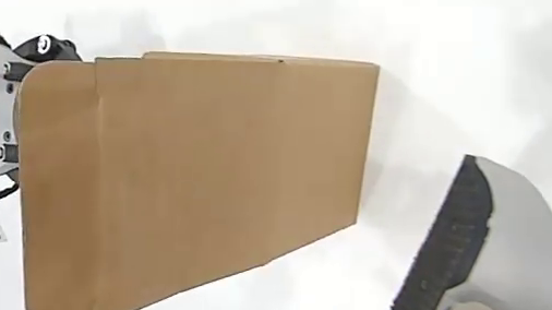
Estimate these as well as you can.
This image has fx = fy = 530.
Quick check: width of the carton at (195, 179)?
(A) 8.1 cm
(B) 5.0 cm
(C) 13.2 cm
A
